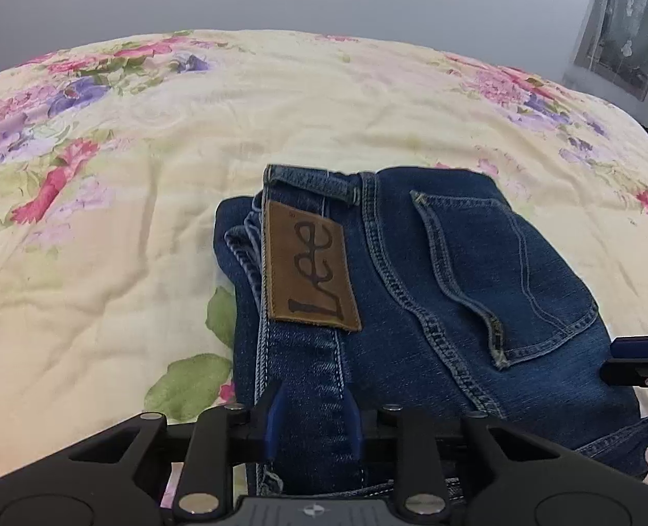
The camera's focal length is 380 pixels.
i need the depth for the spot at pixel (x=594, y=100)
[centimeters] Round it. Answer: I'd estimate 82 cm.
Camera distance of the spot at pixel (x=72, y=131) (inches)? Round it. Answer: The camera is 14 in from the spot at pixel (x=72, y=131).
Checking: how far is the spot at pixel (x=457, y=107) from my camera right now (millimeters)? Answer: Estimated at 516 mm.
